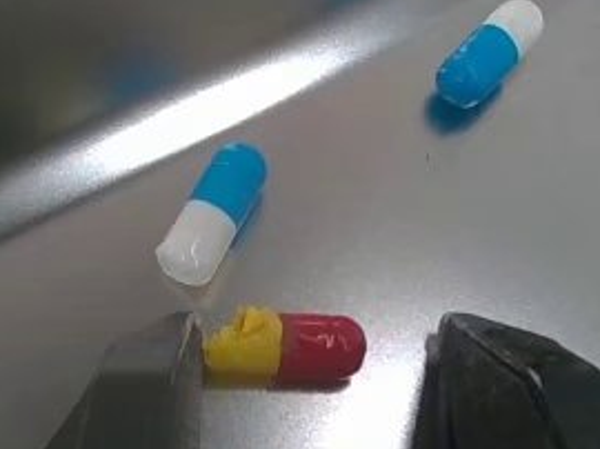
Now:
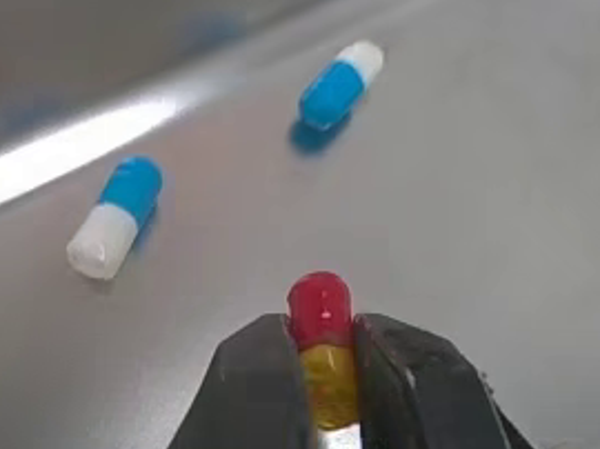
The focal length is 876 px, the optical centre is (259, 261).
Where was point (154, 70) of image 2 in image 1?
[268, 38]
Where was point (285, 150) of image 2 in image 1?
[420, 130]
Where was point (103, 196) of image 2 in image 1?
[197, 191]
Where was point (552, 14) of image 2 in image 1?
out of view
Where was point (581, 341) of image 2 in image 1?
out of view
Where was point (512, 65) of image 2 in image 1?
out of view
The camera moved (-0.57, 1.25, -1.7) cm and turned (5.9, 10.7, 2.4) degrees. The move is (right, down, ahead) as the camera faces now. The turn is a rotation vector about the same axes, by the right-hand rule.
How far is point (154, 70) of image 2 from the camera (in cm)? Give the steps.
Match in image 1: (268, 38)
Lens distortion: small
Without the rotation = (268, 38) rotated by (-5.9, -10.7, -2.4) degrees = (97, 133)
Disparity in y = 133 - 70 = 63 px
Pixels from centre = 133 - 261 = -128 px
Depth = (focal length * move down - pixels from centre * move ahead) / disparity = (876 * 1.25 - (-128) * (-1.7)) / 63 = (1095 - 217.6) / 63 = 877.4 / 63 = 13.9 cm
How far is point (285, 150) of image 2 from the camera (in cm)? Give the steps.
Match in image 1: (420, 130)
Lens distortion: small
Without the rotation = (420, 130) rotated by (-5.9, -10.7, -2.4) degrees = (250, 220)
Disparity in y = 220 - 150 = 70 px
Pixels from centre = 220 - 261 = -41 px
Depth = (focal length * move down - pixels from centre * move ahead) / disparity = (876 * 1.25 - (-41) * (-1.7)) / 70 = (1095 - 69.7) / 70 = 1025.3 / 70 = 14.6 cm
